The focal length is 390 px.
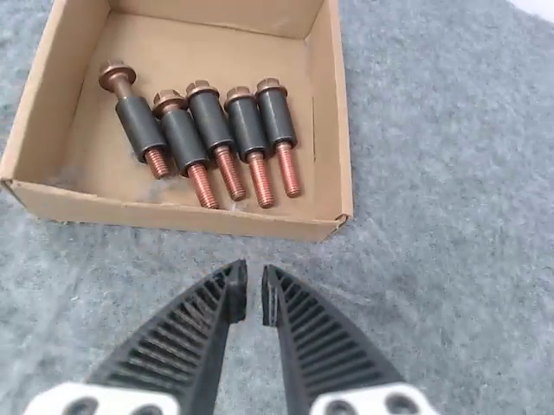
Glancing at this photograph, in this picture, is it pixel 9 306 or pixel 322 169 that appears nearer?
pixel 9 306

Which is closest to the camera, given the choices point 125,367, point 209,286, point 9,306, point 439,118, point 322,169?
point 125,367

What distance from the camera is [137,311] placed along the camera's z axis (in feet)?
0.623

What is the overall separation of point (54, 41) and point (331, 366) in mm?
199

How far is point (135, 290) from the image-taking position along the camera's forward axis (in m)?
0.194

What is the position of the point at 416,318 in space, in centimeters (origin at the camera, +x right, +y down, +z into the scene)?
(7.2, 6.0, 21.4)

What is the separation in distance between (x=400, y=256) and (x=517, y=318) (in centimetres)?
7.5

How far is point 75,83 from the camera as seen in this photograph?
0.723ft

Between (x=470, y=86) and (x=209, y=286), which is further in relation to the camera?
(x=470, y=86)

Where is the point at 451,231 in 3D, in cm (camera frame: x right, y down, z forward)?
(10.2, 1.4, 24.2)

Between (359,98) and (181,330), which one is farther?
(359,98)

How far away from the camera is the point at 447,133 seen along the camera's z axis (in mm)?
275

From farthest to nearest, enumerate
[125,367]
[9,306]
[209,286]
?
[9,306] > [209,286] > [125,367]

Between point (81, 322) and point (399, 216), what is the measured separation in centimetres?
18.1

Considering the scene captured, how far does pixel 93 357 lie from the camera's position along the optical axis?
178 millimetres

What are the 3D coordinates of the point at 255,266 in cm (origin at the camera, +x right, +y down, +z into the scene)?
(-1.6, 3.2, 21.0)

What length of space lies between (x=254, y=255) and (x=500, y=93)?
234 millimetres

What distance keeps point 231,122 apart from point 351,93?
94mm

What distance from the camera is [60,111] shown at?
20.5 cm

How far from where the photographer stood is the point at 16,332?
0.176m

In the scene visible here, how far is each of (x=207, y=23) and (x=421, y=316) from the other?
0.230 metres

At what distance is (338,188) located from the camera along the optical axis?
196 mm

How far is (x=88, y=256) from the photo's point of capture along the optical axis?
196mm
